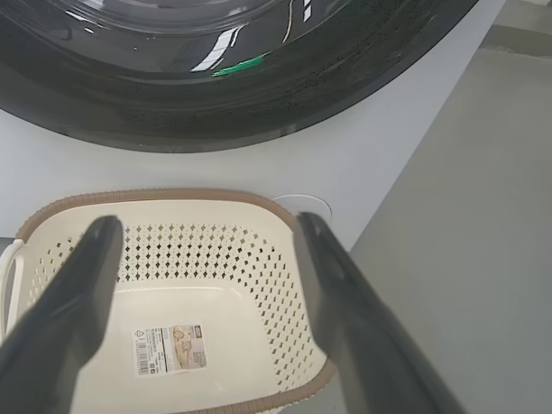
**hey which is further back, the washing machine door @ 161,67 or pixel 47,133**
Pixel 47,133.

